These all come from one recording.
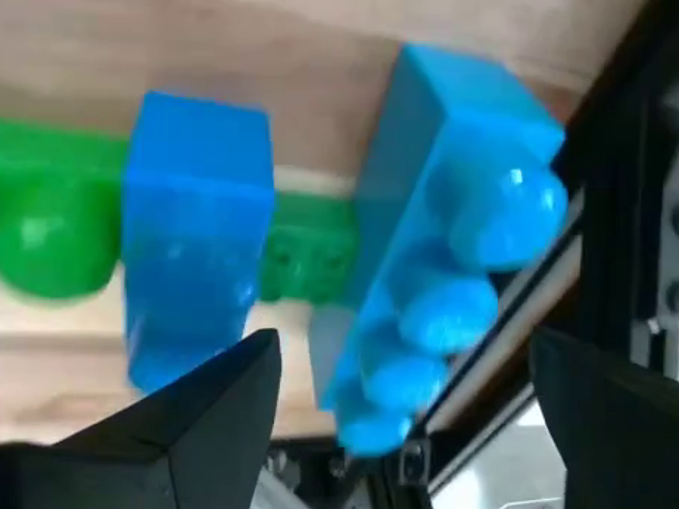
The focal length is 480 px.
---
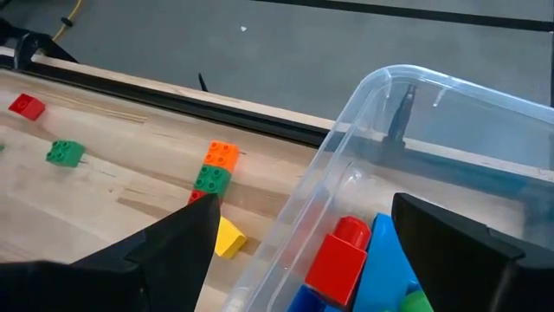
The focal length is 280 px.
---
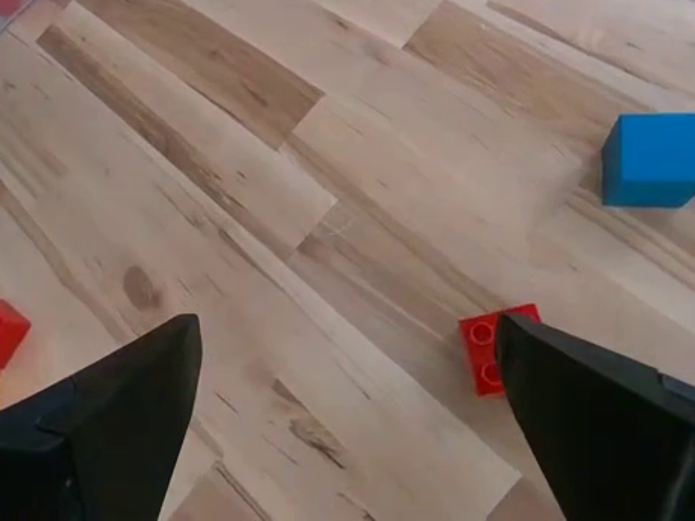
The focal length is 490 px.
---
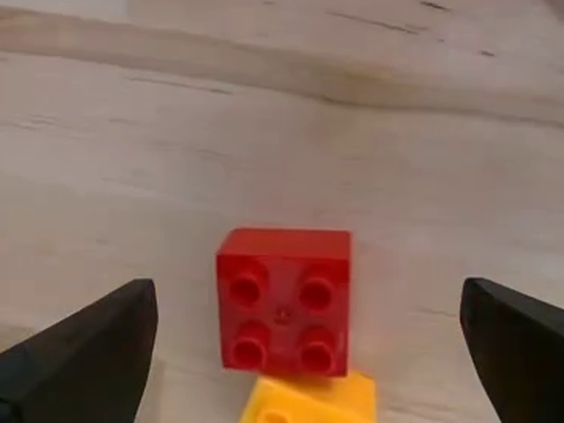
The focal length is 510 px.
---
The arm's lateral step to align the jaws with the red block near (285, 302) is 6 millimeters to the left.
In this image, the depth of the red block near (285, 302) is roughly 121 millimeters.
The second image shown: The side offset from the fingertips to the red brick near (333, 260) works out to 26 millimeters to the right.
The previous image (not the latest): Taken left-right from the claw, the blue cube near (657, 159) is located 125 millimeters to the right.
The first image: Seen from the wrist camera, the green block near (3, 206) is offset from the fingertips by 90 millimeters to the left.
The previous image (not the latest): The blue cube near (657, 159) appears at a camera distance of 188 millimeters.
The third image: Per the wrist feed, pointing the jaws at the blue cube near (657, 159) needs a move up.
